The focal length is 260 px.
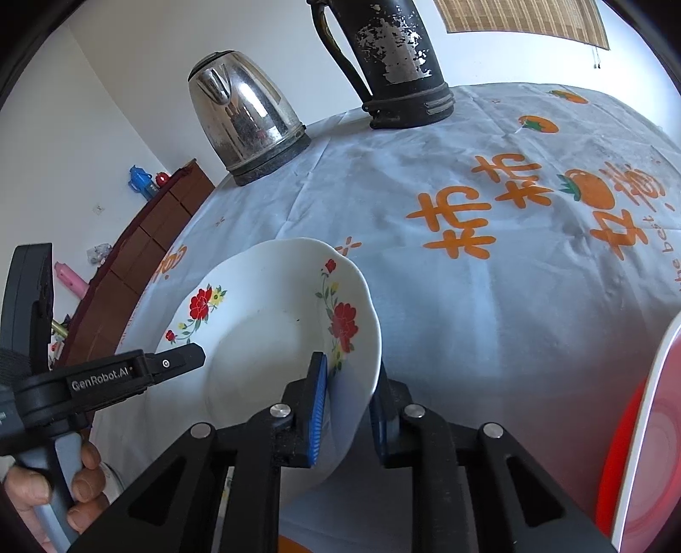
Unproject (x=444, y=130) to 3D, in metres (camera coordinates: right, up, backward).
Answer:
(0.122, 0.196, -0.254)

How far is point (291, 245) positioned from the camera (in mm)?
172

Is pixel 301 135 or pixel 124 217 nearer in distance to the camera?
pixel 301 135

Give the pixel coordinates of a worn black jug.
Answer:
(391, 64)

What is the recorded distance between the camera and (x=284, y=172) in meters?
0.353

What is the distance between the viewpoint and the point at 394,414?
7.8 centimetres

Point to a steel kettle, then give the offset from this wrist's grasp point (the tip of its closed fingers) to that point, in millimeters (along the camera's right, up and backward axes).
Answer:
(243, 123), offset (-161, 306, -203)

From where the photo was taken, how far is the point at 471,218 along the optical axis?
15.9 centimetres

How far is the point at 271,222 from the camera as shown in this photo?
0.266 metres

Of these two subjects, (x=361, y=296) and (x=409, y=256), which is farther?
(x=409, y=256)

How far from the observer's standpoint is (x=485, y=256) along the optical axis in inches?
5.44

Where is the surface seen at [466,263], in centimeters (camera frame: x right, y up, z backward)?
(7.2, 1.7, -14.1)

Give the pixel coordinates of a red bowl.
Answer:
[639, 425]

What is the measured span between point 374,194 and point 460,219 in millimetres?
86

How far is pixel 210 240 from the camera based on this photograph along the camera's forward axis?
317 millimetres

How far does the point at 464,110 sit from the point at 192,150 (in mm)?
2318

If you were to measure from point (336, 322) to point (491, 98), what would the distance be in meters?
0.436

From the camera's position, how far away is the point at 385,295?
0.499 ft

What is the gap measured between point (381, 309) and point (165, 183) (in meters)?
2.379

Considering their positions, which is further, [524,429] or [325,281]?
[325,281]
